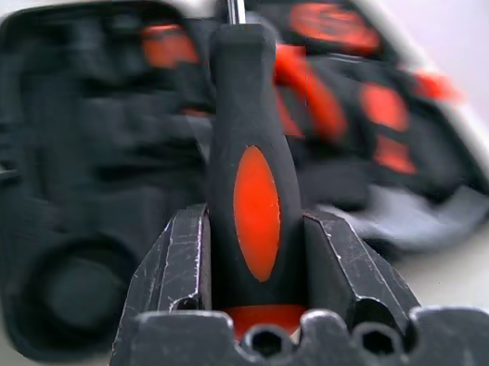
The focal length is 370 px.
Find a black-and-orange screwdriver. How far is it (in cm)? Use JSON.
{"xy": [253, 186], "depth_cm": 8.4}
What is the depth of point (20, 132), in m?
0.21
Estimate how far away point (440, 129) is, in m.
0.25
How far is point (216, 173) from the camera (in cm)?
8.5
